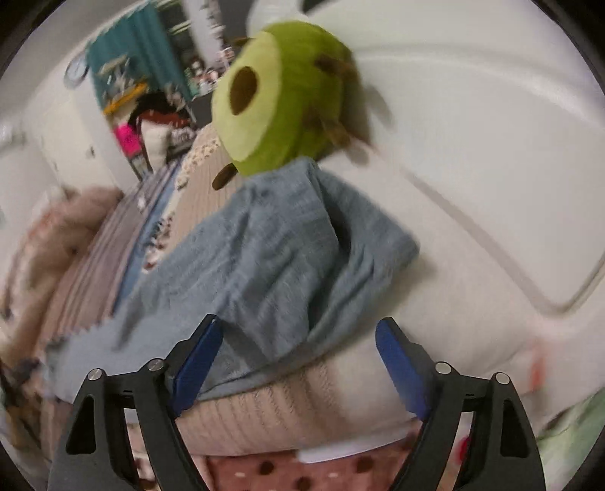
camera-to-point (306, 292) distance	134 mm
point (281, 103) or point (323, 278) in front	Point (323, 278)
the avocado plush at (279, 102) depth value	247 mm
